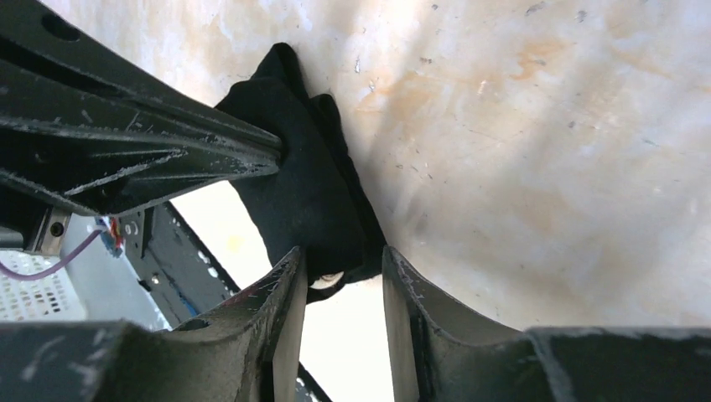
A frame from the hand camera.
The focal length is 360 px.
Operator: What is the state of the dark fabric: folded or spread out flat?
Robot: Folded into a compact bundle
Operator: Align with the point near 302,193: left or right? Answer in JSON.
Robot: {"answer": "left"}
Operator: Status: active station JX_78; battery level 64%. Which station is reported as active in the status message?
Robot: JX_78
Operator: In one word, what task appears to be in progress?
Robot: Folding
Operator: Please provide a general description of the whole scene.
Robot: A dark piece of fabric lies on a pale, stained surface, with black gripper parts visible at the left and along the bottom of the view. A black strip, a purple cable and a white perforated object can be seen toward the lower left.
